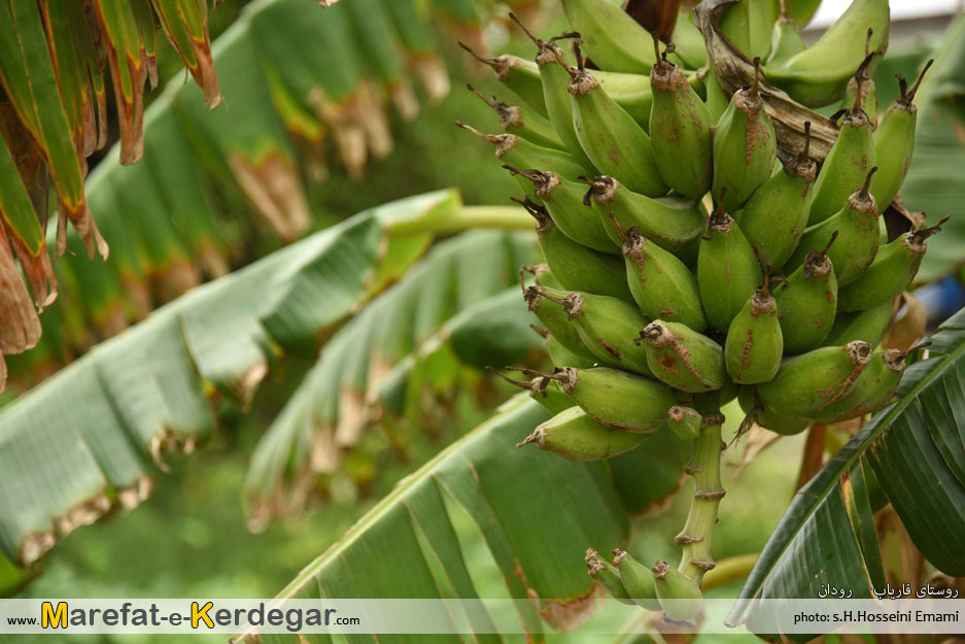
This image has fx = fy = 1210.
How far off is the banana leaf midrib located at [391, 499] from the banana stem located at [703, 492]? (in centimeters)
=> 41 centimeters.
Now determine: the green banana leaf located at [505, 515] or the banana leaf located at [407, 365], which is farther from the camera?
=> The banana leaf.
